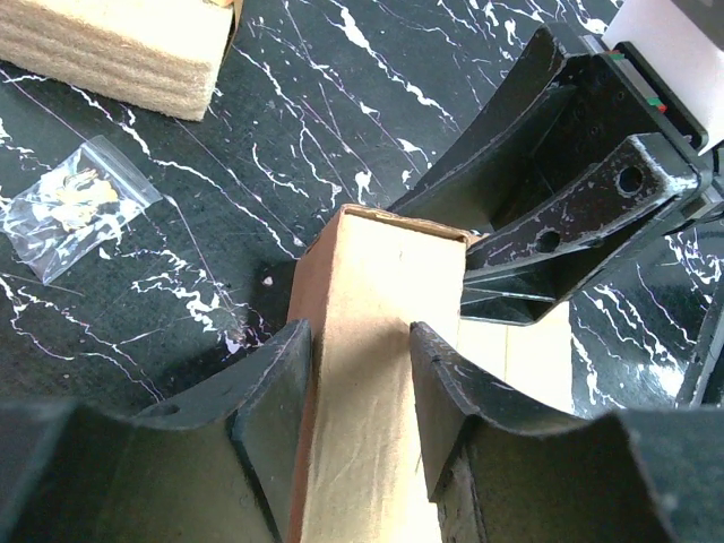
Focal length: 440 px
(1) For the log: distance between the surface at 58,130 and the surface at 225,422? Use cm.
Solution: 19.7 centimeters
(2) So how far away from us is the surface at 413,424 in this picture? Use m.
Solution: The depth is 0.146 meters.
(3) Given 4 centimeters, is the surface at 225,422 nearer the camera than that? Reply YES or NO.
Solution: NO
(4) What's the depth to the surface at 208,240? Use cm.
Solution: 21.9 centimeters, roughly.
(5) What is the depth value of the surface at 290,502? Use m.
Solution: Somewhere near 0.128 meters.
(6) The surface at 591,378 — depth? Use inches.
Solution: Roughly 12.0 inches from the viewpoint.
